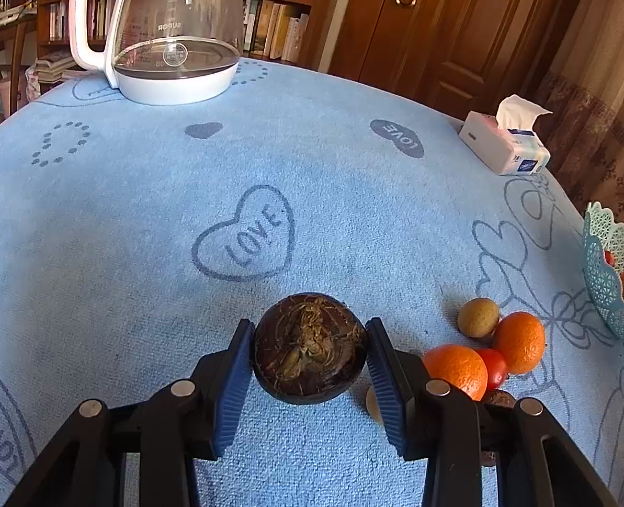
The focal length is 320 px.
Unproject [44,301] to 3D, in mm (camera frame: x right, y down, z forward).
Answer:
(-141, 27, 125)

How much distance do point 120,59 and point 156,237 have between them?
223 mm

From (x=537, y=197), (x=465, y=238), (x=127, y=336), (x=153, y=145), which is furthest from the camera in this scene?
(x=537, y=197)

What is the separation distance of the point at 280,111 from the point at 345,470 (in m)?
0.310

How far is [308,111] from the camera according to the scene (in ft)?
1.056

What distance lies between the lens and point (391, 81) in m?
1.109

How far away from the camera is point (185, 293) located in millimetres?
157

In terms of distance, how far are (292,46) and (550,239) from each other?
3.325 ft

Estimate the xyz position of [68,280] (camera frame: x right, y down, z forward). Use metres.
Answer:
(-0.132, 0.016, 0.138)

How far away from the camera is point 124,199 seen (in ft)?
0.599

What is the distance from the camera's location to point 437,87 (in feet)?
3.512

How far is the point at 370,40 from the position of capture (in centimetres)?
101.9

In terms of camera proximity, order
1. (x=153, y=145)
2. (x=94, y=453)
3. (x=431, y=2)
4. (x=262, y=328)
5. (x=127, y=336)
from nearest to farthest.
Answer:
(x=94, y=453)
(x=262, y=328)
(x=127, y=336)
(x=153, y=145)
(x=431, y=2)

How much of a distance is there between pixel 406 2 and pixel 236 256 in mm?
1215

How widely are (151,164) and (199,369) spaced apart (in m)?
0.180

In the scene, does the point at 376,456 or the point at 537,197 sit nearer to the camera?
the point at 376,456

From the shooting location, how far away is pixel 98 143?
207mm

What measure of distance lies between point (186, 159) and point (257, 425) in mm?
187

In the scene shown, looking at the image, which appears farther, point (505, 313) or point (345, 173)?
point (345, 173)

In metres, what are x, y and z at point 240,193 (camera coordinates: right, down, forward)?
(-0.048, -0.041, 0.213)

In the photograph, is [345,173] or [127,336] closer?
[127,336]

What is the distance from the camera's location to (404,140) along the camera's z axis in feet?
1.104

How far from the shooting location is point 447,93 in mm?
1071
